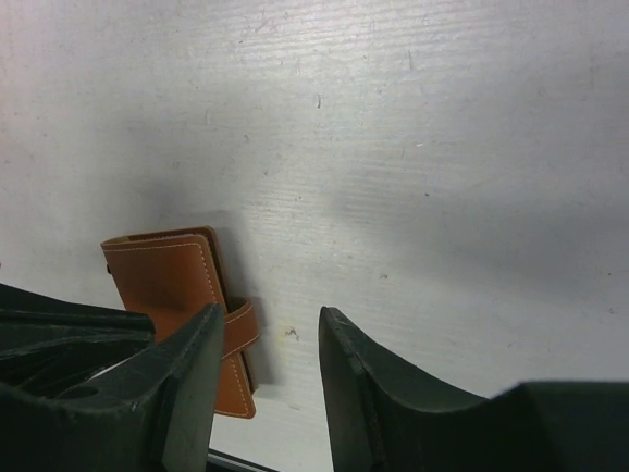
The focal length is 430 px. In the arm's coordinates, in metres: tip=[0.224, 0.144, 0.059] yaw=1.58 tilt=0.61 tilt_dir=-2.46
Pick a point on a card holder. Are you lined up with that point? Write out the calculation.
Card holder: pixel (168, 274)
Where the gripper would land if lowered vertically: (324, 252)
Gap right in the picture ~ -0.077 m
Gap up in the picture ~ -0.018 m
Picture right, in the arm's axes = (cos(yaw), sin(yaw)) = (cos(1.58), sin(1.58)) = (-0.009, 1.000)
Picture up, in the arm's axes = (-sin(yaw), cos(yaw)) = (-1.000, -0.009)
Move = gap right * picture right + gap up * picture up = -0.077 * (-0.009, 1.000) + (-0.018) * (-1.000, -0.009) = (0.019, -0.077) m
Target = tip + move = (0.224, 0.144) + (0.019, -0.077) = (0.243, 0.067) m
Distance to move = sqrt(0.019**2 + (-0.077)**2) = 0.079 m
Lined up (within 0.02 m)? 0.079 >= 0.02, so no
